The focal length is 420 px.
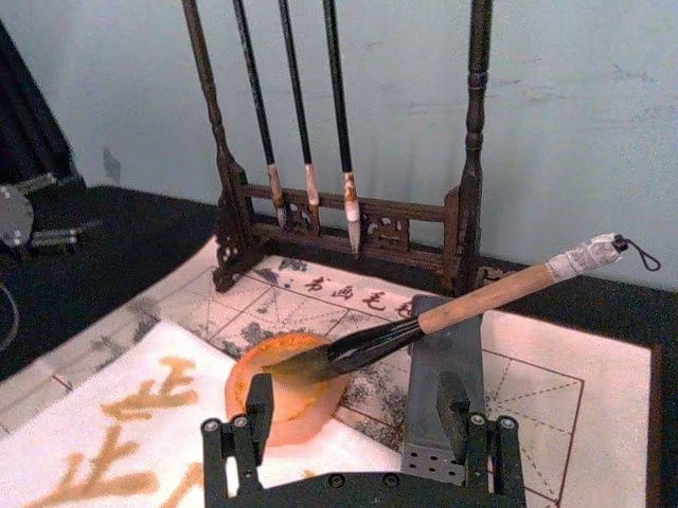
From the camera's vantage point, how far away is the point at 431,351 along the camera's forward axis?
0.851 feet

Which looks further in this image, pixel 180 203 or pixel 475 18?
pixel 180 203

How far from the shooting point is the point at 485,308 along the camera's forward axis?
237 mm

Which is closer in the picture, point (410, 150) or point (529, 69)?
point (529, 69)

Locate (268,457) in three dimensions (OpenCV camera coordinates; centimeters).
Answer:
(-4.6, 13.8, 28.0)

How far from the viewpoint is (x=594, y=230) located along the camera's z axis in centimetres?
39.0

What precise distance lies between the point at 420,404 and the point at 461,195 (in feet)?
0.53

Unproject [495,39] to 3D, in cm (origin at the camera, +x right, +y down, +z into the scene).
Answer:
(13.6, -18.4, 35.5)

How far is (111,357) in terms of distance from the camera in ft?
1.29

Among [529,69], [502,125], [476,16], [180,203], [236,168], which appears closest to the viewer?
[476,16]

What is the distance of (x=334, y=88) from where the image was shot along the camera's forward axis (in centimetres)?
31.5

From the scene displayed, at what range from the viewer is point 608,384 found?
29.4 centimetres

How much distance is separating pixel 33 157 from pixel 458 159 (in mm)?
869

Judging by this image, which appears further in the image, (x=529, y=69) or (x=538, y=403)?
(x=529, y=69)

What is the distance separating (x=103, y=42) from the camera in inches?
25.56

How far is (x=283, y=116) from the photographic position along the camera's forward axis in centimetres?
52.8

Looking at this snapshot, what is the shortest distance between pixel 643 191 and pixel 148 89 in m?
0.66

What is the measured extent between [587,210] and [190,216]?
546 mm

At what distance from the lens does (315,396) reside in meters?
0.31

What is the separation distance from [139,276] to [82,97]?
459 mm

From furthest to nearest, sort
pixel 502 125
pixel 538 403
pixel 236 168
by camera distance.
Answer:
1. pixel 236 168
2. pixel 502 125
3. pixel 538 403

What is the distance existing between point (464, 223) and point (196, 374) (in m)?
0.25

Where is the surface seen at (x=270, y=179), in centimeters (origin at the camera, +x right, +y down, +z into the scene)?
(-6.2, -7.1, 39.2)
